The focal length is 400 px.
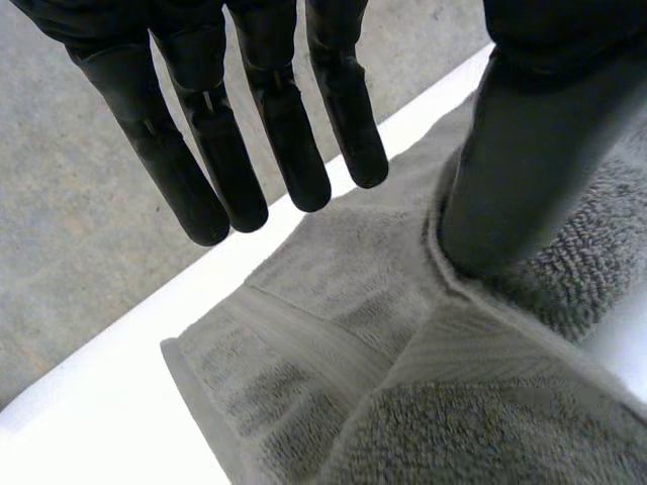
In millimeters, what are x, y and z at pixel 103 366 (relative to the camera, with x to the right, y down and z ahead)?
(-283, 155, 505)

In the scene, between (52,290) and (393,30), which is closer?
(52,290)

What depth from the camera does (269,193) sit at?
26.53 inches

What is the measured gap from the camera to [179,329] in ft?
1.566

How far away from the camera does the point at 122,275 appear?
0.601m

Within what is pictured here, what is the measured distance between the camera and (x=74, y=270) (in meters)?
0.573

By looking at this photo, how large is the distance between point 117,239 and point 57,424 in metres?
0.256

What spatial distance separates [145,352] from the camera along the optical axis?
1.576 ft

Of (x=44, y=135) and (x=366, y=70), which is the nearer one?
(x=44, y=135)

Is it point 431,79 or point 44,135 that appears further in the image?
point 431,79

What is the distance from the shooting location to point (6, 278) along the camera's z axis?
21.29 inches

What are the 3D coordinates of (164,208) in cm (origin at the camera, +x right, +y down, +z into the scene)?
(-24.7, -5.7, 60.9)

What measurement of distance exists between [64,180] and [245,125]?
0.272 metres

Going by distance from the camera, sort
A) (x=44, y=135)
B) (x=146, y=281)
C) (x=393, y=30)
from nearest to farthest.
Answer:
(x=44, y=135) → (x=146, y=281) → (x=393, y=30)

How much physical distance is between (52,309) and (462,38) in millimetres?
864

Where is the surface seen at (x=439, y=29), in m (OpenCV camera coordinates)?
(0.220, -0.416, 0.757)

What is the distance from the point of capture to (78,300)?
582 mm

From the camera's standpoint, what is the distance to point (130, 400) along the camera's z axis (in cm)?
41.1

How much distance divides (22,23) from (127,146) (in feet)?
0.603

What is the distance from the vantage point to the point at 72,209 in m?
0.559

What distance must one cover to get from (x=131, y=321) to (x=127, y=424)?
0.224m

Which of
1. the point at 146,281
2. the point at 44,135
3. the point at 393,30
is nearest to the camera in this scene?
the point at 44,135

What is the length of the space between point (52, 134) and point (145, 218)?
16.1cm
